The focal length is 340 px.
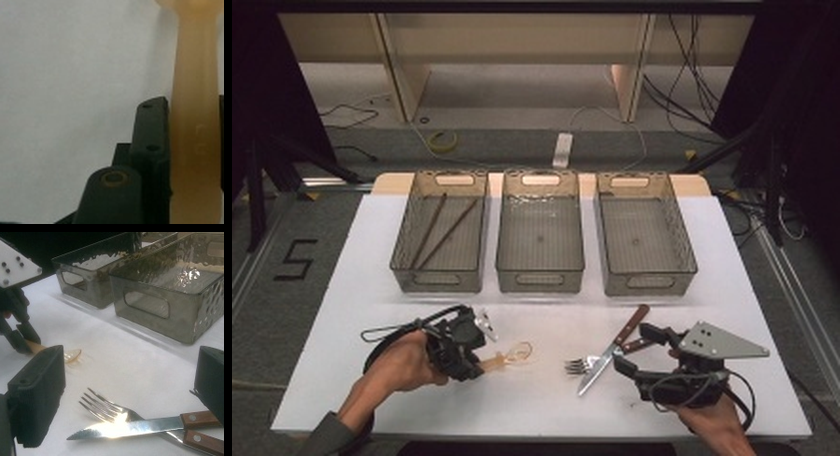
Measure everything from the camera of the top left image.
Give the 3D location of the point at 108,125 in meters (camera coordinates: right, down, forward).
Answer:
(-0.001, 0.004, 0.117)

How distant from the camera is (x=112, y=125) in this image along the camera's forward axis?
0.116m

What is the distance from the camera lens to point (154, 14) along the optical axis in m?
0.112

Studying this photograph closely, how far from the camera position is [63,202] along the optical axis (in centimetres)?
12.0

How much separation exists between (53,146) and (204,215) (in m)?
0.057

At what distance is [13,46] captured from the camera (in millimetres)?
119

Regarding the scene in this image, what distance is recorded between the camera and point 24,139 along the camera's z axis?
0.121m

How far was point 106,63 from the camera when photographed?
0.378 ft

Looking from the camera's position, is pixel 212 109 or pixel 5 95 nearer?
pixel 212 109

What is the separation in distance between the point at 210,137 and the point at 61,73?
0.057 meters

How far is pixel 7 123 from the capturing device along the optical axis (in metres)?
0.121

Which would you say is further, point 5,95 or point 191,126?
point 5,95

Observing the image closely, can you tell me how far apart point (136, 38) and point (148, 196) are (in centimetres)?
5.9

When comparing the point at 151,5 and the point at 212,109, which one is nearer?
the point at 212,109

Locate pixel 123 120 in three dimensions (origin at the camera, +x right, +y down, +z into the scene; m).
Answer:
(0.004, 0.003, 0.116)

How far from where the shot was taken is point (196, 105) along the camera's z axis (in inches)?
3.33

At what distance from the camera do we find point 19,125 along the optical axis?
121mm

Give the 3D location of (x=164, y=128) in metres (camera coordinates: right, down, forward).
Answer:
(0.013, 0.004, 0.079)

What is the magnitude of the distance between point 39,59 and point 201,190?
0.069 meters

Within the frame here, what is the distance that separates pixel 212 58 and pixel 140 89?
0.110ft
